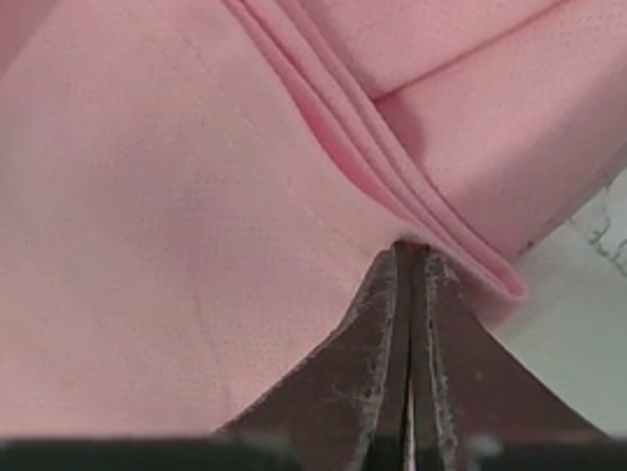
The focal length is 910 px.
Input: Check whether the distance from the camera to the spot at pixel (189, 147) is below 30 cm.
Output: yes
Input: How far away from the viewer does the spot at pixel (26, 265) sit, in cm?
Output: ~19.9 cm
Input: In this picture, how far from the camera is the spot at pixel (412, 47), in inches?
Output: ~5.9 in
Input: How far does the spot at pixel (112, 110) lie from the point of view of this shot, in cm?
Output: ~17.7 cm
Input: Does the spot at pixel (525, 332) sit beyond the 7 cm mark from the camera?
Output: yes
